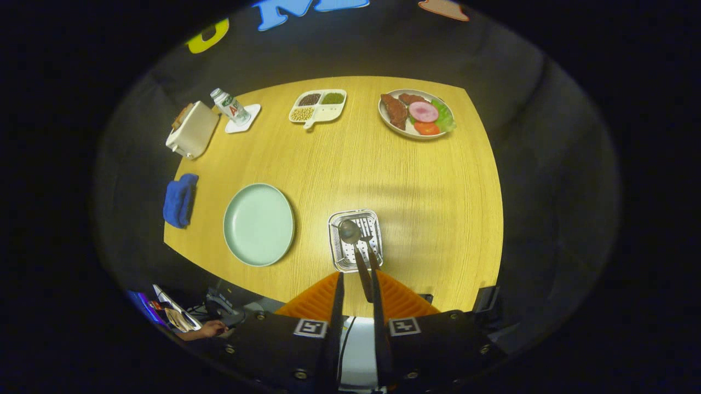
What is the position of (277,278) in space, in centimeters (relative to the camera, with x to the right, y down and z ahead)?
(-17.1, 19.0, 34.0)

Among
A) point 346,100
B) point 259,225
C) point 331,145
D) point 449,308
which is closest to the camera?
point 449,308

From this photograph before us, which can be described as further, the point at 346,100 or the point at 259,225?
the point at 346,100

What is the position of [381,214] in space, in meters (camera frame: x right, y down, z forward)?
(0.054, 0.024, 0.353)

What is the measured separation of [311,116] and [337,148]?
0.143 metres

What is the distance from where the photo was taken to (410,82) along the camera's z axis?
1.464 feet

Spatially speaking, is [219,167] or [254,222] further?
[219,167]

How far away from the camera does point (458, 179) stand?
1.158ft

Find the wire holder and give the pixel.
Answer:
(347,255)

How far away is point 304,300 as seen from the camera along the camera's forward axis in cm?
9.7

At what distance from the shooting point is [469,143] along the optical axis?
37.2cm

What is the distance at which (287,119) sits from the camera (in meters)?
0.455

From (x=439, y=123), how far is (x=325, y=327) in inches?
18.84

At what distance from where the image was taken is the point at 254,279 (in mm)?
344

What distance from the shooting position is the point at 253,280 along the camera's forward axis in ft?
1.125

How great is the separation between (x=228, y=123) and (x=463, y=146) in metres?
0.767

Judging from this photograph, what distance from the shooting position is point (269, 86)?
522mm

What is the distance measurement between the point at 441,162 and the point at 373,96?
12.03 inches
